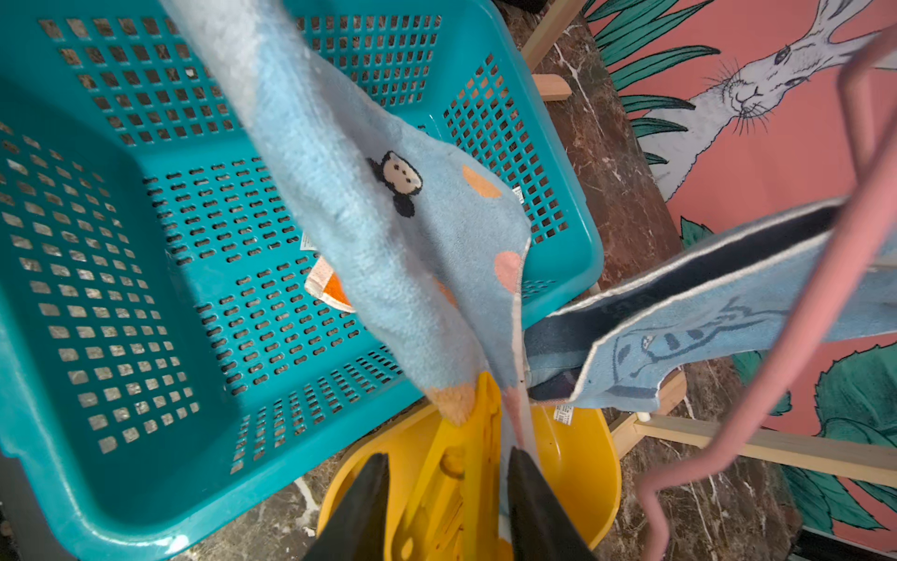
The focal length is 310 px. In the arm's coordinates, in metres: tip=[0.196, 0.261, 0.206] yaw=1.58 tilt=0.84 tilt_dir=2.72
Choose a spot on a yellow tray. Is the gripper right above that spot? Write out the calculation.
Yellow tray: at (577, 452)
Spot straight below the gripper: (446, 467)
Error right in the picture ~ 0.220 m
Error up in the picture ~ -0.037 m, after correcting for the viewing angle (in raw pixels, the point is above the landing spot)
Picture right, in the arm's axes = (cos(yaw), sin(yaw)) = (cos(1.58), sin(1.58)) = (-0.009, 1.000)
Picture up, in the arm's axes = (-sin(yaw), cos(yaw)) = (-1.000, -0.009)
Move = error right * picture right + error up * picture up = 0.220 * (-0.009, 1.000) + (-0.037) * (-1.000, -0.009) = (0.035, 0.220) m
Target = tip + move = (0.196, 0.261) + (0.035, 0.220) = (0.231, 0.481) m
Length of the move = sqrt(0.035**2 + 0.220**2) = 0.223 m
Lined up (within 0.02 m)? 0.223 >= 0.02, so no
